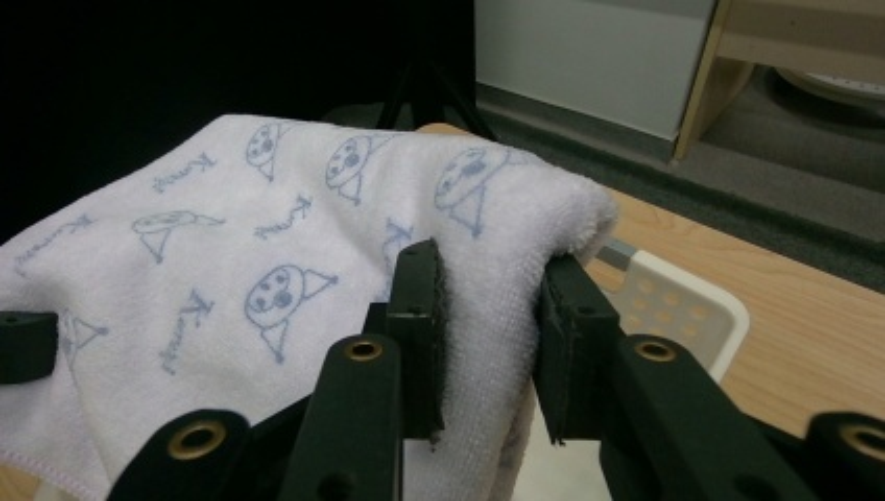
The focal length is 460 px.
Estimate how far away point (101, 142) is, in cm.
104.8
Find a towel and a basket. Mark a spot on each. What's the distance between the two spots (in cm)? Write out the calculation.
Towel: at (251, 272), depth ≈ 13.0 cm
Basket: at (677, 303), depth ≈ 24.9 cm
Gap across the image ≈ 18.6 cm
Depth gap = 24.9 − 13.0 = 11.9 cm
Straight-line distance = √(gap across the image² + depth gap²) = √(18.6² + 11.9²) = 22.1 cm
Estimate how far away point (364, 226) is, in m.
0.127
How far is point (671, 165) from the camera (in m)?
1.302
